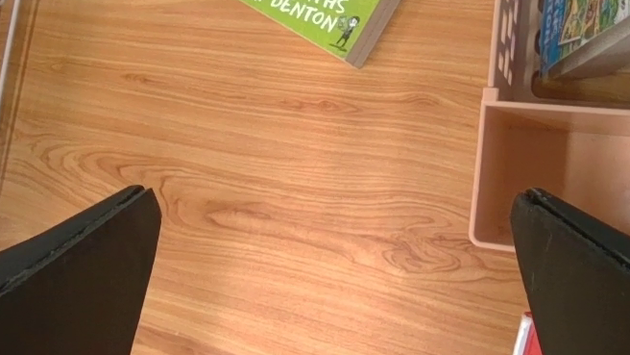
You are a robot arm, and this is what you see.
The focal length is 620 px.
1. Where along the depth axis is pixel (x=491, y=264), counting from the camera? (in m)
about 0.352 m
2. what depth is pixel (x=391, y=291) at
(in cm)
about 37.5 cm
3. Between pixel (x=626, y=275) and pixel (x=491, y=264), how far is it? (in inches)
about 10.6 in
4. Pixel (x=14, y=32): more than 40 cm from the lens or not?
yes
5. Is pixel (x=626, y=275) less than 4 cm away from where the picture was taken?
no
